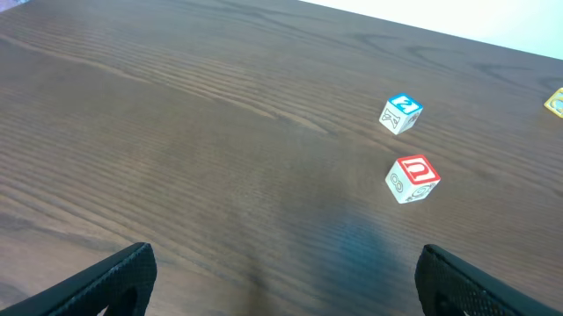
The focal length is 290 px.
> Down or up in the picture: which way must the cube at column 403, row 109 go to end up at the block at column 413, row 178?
down
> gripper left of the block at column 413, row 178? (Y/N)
Y.
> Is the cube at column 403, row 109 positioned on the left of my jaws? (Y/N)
N.
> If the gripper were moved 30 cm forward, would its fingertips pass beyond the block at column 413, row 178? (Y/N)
Y.
